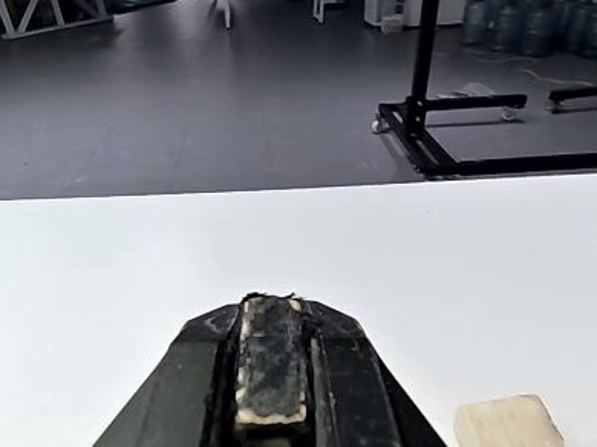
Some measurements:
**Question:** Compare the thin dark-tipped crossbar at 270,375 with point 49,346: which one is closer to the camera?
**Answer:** thin dark-tipped crossbar at 270,375

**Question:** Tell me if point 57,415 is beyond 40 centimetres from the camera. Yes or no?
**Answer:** no

